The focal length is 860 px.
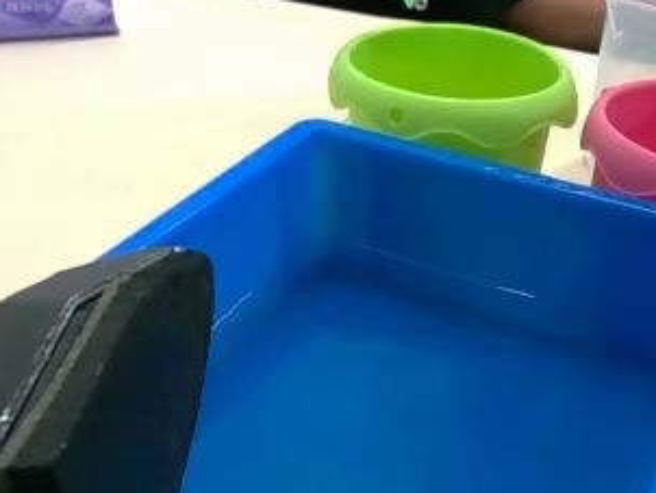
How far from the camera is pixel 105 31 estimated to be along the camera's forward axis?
71.8 centimetres

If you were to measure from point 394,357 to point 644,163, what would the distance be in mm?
125

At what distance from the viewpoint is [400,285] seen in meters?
0.384

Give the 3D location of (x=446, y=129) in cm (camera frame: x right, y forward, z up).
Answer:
(5.2, 37.9, 5.1)

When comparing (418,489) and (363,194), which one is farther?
(363,194)

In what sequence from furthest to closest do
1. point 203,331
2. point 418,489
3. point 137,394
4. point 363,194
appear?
point 363,194 > point 418,489 > point 203,331 > point 137,394

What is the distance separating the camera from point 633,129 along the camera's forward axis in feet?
1.308

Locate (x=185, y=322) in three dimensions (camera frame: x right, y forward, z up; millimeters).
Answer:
(-14, 89, -8)

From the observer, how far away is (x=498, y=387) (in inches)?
12.85

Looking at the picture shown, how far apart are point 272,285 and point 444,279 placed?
0.074 meters

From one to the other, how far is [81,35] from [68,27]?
0.041 ft

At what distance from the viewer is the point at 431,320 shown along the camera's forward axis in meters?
0.365

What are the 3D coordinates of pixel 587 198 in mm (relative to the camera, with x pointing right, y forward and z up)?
(99, 322, 19)

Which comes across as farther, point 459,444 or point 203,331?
point 459,444

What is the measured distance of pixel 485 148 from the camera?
386 millimetres

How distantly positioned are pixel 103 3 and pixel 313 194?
40.6 centimetres

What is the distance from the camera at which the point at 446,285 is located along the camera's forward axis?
372 mm

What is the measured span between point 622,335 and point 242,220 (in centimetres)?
15.7

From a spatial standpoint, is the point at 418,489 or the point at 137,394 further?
the point at 418,489

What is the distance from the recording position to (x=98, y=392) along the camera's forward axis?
0.067 meters

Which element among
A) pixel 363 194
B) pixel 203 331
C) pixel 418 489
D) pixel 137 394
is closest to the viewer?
pixel 137 394

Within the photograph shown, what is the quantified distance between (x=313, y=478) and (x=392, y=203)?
5.14 inches

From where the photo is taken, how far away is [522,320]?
357mm
